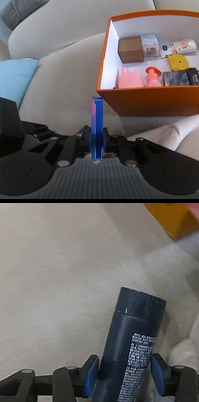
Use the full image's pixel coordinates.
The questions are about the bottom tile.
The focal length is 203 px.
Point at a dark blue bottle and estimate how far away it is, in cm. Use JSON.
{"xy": [125, 352], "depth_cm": 12.9}
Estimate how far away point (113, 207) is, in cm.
19.5
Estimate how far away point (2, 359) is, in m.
0.16
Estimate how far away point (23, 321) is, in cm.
16.9
